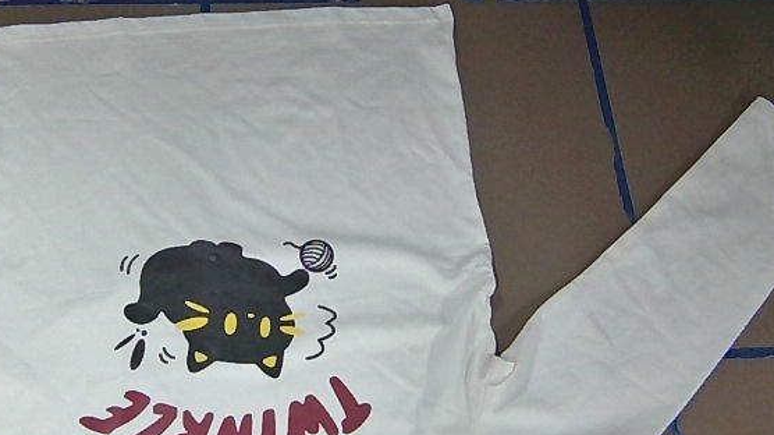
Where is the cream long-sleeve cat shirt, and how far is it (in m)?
(234, 428), 0.811 m
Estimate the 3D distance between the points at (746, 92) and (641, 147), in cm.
13.2
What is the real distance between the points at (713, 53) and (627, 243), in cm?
26.0
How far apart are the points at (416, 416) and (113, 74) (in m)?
0.445
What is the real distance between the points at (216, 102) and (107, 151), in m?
0.117
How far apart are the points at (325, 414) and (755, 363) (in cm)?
38.9
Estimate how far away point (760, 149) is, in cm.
94.3
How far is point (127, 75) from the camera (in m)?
0.955
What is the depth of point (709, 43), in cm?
100.7
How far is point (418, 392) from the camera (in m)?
0.825
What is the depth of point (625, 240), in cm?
89.7
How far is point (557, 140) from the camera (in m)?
0.952
